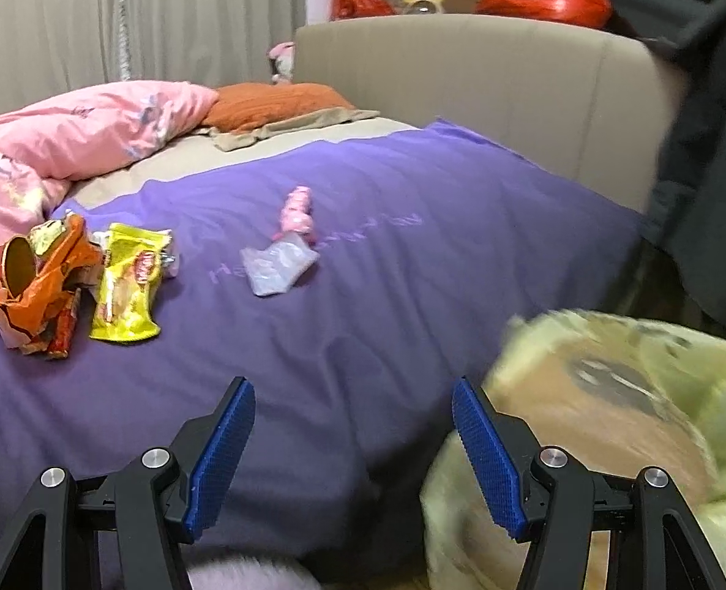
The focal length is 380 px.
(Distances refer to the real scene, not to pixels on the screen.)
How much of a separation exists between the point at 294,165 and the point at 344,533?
593 mm

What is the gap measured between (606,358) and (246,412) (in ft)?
0.610

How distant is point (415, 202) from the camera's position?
0.521 m

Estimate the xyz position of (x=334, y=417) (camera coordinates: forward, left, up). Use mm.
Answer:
(235, 18, -79)

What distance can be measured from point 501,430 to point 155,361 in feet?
0.882

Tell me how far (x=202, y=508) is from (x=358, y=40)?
1.312m

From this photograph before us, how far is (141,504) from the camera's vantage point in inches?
2.21

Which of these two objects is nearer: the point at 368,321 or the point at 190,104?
the point at 368,321

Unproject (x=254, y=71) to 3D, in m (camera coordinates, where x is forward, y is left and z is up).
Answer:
(1.933, 0.647, 1.351)

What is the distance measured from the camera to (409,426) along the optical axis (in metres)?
0.240

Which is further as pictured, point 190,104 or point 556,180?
point 190,104

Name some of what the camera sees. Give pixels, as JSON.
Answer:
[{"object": "yellow-lined trash bin", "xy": [659, 428]}, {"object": "cup", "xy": [13, 263]}]

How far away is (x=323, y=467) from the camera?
208 mm

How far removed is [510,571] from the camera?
0.369 feet

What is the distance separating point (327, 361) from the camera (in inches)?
10.52

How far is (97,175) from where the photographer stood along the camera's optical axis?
0.661 m

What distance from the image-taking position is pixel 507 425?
0.285 ft

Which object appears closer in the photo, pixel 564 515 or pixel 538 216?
pixel 564 515
